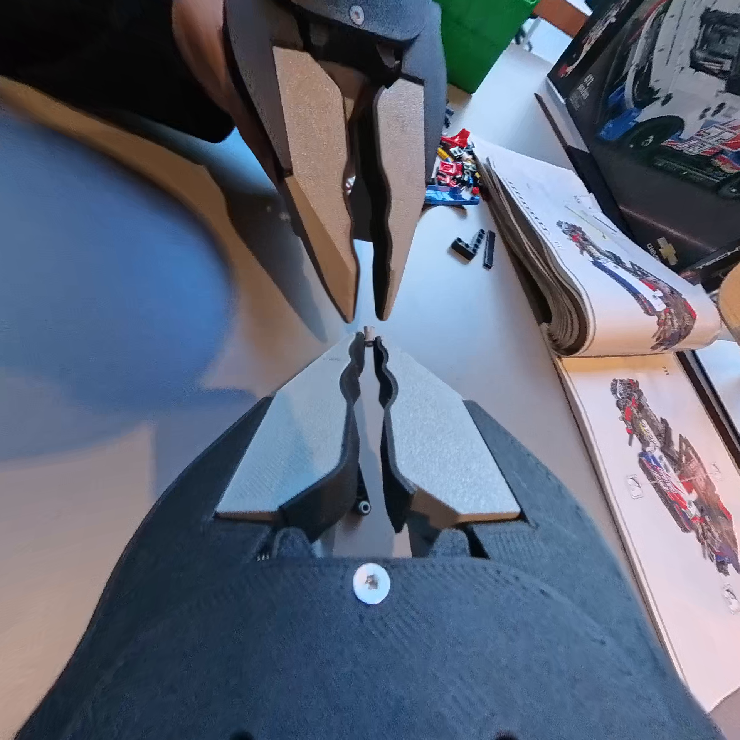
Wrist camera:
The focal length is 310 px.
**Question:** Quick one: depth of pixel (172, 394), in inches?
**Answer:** About 6.0 inches.

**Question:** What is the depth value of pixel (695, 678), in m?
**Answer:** I'd say 0.197 meters.

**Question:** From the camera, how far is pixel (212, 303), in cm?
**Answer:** The depth is 17.7 centimeters.

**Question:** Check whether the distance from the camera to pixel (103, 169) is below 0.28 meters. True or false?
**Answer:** True.

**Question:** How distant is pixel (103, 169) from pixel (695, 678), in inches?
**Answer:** They're about 18.9 inches apart.

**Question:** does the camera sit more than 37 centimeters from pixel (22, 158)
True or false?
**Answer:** False.

